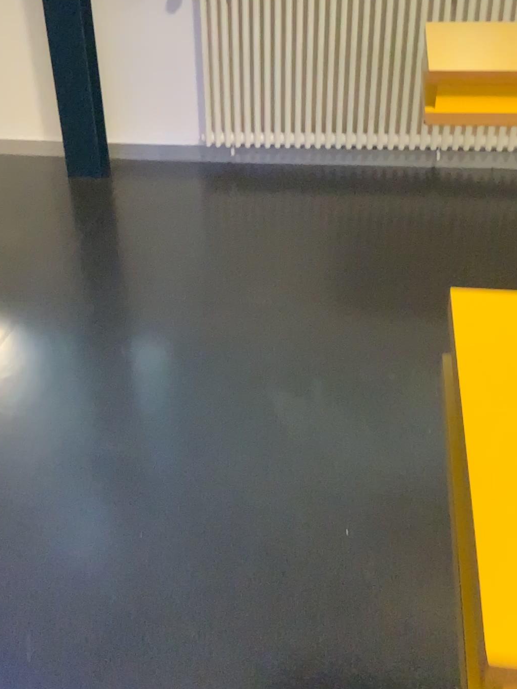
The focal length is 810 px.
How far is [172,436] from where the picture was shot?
84.8 inches

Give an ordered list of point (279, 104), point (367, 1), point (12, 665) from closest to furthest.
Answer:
point (12, 665) → point (367, 1) → point (279, 104)

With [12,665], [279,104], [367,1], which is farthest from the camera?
[279,104]

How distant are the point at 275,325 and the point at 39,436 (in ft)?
2.73

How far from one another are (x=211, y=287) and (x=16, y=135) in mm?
1758

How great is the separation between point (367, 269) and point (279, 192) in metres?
0.81

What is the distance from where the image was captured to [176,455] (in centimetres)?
209

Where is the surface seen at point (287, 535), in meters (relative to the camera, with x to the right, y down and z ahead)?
(0.06, 0.43, 1.86)

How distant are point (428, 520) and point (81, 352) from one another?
1167 millimetres

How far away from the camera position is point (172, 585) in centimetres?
174

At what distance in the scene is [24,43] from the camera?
366 centimetres

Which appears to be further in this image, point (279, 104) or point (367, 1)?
point (279, 104)

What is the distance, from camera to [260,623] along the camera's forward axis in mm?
1658

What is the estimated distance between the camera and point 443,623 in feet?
5.47

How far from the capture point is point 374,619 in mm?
1666

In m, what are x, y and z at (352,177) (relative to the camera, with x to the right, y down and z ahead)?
(0.42, -0.75, 3.66)

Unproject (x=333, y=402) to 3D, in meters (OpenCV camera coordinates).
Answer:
(0.20, 0.16, 2.26)

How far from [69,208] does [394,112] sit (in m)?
1.48

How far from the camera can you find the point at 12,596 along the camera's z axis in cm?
172

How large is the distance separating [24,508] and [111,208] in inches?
71.0

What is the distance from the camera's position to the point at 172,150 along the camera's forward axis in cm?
384
